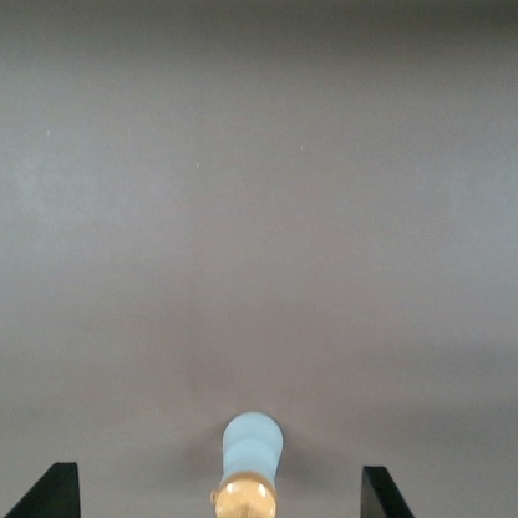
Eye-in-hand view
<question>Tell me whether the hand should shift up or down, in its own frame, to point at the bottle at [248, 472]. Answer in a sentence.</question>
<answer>For pointing at the bottle at [248, 472], the required vertical shift in the gripper's own frame is down.</answer>
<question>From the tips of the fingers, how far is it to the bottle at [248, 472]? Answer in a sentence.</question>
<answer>The gap between the jaw tips and the bottle at [248, 472] is about 289 mm.</answer>
